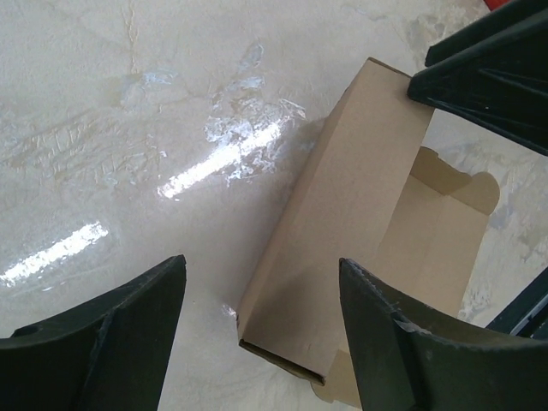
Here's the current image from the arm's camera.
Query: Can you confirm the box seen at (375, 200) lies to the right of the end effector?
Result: Yep.
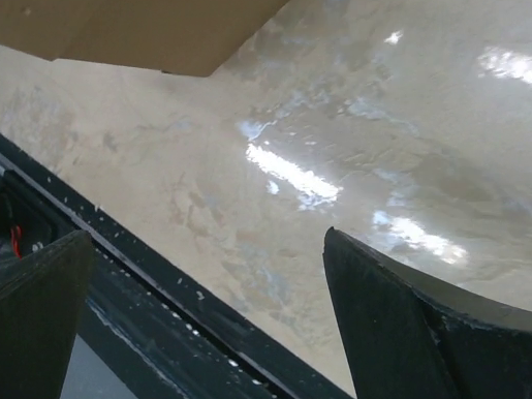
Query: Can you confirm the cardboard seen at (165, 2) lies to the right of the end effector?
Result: Nope.
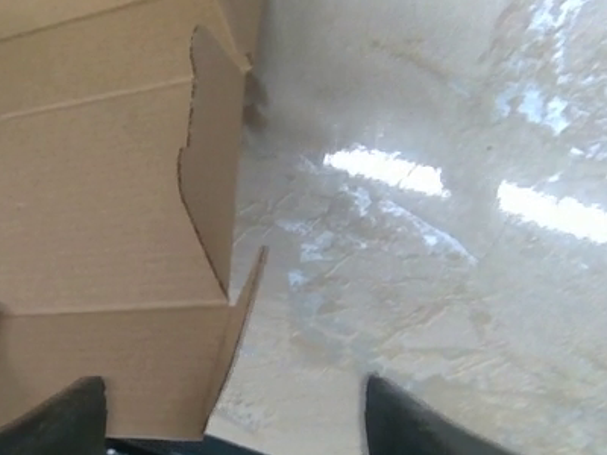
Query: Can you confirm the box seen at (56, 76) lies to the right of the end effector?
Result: Nope.
